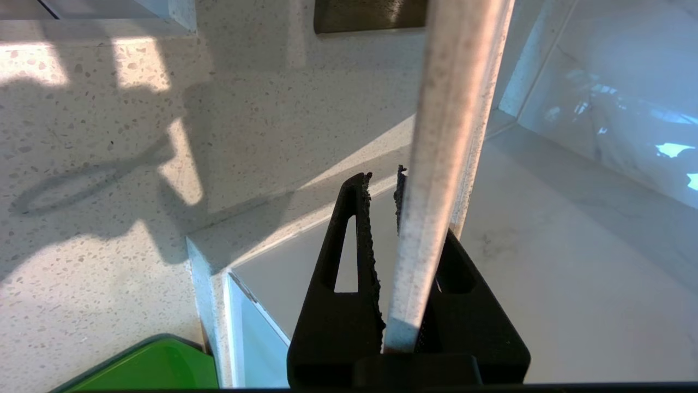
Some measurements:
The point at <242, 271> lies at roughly 31 cm from the camera.
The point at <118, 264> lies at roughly 27 cm from the camera.
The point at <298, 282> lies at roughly 31 cm from the camera.
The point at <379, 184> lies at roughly 43 cm from the camera.
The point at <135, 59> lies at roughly 21 cm from the camera.
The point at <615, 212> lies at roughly 48 cm from the camera.
